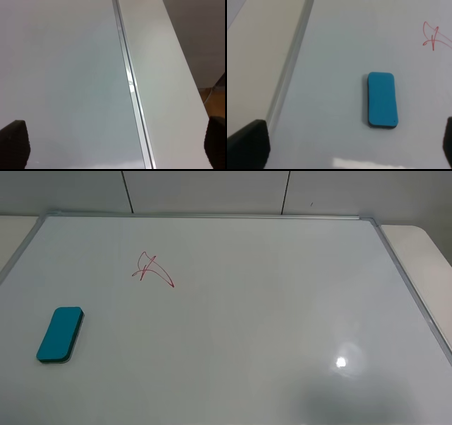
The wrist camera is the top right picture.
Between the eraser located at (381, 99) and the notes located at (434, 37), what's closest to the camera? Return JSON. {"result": "eraser"}
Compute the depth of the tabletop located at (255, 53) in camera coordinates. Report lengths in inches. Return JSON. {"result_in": 16.6}
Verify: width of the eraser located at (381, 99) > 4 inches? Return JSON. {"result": false}
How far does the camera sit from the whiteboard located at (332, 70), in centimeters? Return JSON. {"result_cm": 41.3}
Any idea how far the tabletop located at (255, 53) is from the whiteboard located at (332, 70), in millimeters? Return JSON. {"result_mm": 156}
